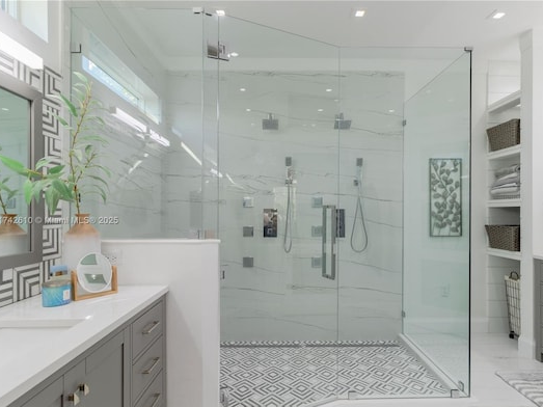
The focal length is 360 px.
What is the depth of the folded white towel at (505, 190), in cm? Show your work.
Endpoints: (490, 190), (520, 189)
True size ~ 28.0 cm
Size in pixels = sqrt((520 - 490)**2 + (190 - 189)**2) = 30 px
Distance = focal length * true size / size in pixels = 360 * 28.0 / 30 = 336.0 cm
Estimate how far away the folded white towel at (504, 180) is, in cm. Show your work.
Endpoints: (492, 183), (520, 179)
True size ~ 26.4 cm
Size in pixels = sqrt((520 - 492)**2 + (183 - 179)**2) = 28 px
Distance = focal length * true size / size in pixels = 360 * 26.4 / 28 = 339.4 cm
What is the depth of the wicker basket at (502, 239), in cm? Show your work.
Endpoints: (487, 237), (520, 237)
True size ~ 31.1 cm
Size in pixels = 520 - 487 = 33 px
Distance = focal length * true size / size in pixels = 360 * 31.1 / 33 = 339.3 cm
